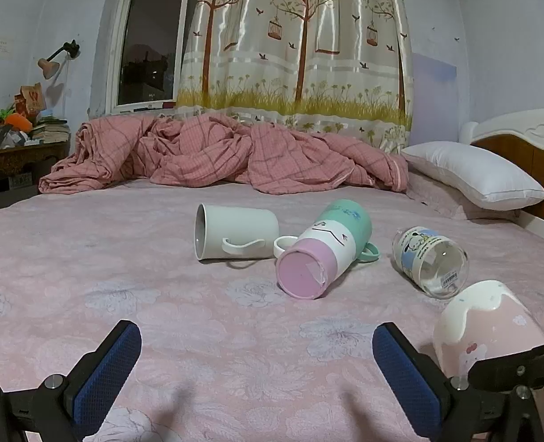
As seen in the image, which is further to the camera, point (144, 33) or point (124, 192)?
point (144, 33)

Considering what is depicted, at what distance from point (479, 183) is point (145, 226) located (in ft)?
3.172

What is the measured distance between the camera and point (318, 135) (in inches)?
47.65

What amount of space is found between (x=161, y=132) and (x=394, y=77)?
3.763 ft

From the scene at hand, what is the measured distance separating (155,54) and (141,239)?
5.068 feet

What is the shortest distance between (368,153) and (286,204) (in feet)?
1.993

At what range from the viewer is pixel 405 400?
0.071 m

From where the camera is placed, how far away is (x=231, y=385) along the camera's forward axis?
165 mm

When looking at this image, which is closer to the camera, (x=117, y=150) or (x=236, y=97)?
(x=117, y=150)

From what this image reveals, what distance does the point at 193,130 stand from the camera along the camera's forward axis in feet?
3.394

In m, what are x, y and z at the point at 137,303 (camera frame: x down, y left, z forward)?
(0.084, 0.139, 0.251)

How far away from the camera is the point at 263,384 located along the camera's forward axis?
0.556 feet

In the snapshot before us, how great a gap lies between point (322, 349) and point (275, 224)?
215mm

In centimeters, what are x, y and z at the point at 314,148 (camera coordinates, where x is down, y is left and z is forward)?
(-30.3, -17.8, 111.0)

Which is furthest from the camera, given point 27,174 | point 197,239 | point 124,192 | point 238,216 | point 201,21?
point 27,174

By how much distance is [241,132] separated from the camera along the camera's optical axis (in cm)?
119.8

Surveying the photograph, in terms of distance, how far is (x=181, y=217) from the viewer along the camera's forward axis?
588mm

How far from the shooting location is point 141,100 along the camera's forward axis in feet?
4.816

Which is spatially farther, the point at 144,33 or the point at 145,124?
the point at 144,33

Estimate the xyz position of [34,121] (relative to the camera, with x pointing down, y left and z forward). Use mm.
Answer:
(-665, 1439, 1131)

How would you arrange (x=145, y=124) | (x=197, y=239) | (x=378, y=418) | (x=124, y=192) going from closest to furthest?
(x=378, y=418) < (x=197, y=239) < (x=124, y=192) < (x=145, y=124)

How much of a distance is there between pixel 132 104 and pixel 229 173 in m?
0.976

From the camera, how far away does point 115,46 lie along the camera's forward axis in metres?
1.336
